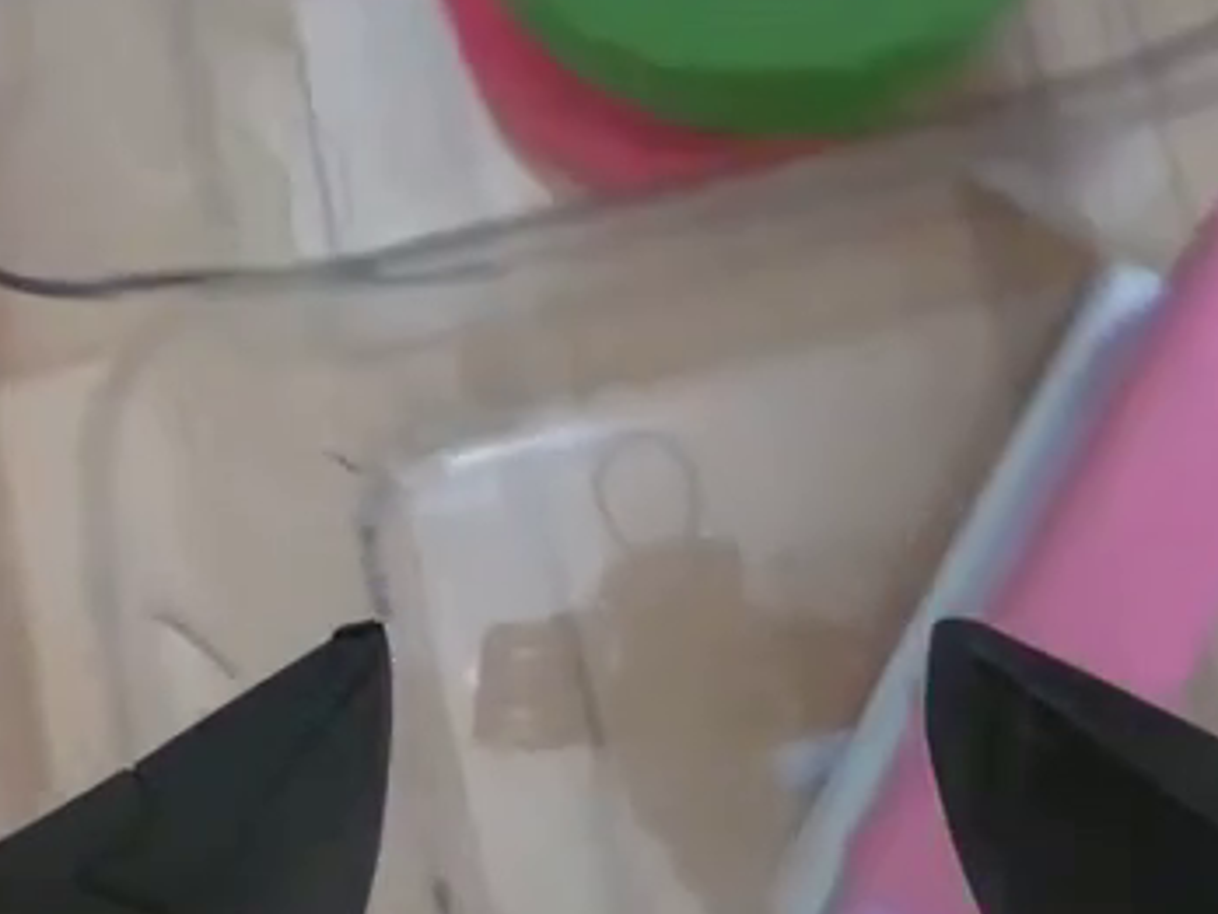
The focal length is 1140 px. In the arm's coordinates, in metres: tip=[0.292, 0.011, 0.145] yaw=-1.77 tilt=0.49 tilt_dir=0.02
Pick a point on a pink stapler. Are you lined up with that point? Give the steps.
Pink stapler: pixel (1170, 506)
Spot straight below the gripper: (689, 635)
Offset right in the image ~ 0.080 m
Offset up in the image ~ 0.023 m
Image right, in the arm's axes = (cos(yaw), sin(yaw)) = (cos(-1.77), sin(-1.77)) = (-0.198, -0.980)
Image up, in the arm's axes = (-sin(yaw), cos(yaw)) = (0.980, -0.198)
Move = offset right * image right + offset up * image up = 0.080 * (-0.198, -0.980) + 0.023 * (0.980, -0.198) = (0.007, -0.083) m
Goal = tip + move = (0.292, 0.011) + (0.007, -0.083) = (0.299, -0.072) m
Distance to move = sqrt(0.007**2 + (-0.083)**2) = 0.083 m
Lined up (within 0.02 m)? 0.083 >= 0.02, so no
